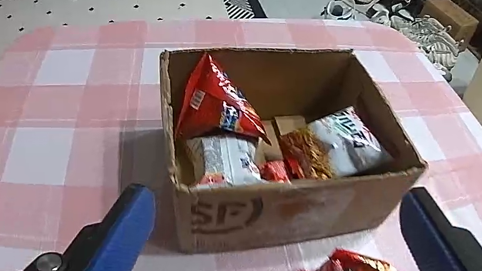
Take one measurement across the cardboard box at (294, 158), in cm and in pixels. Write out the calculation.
Physical size: about 18.3 cm
Edge pixels: (286, 50), (301, 240)
Size in the image = sqrt((301 - 286)^2 + (240 - 50)^2) = 191 px
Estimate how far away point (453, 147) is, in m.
0.452
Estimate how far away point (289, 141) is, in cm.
36.0
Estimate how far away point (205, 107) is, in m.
0.329
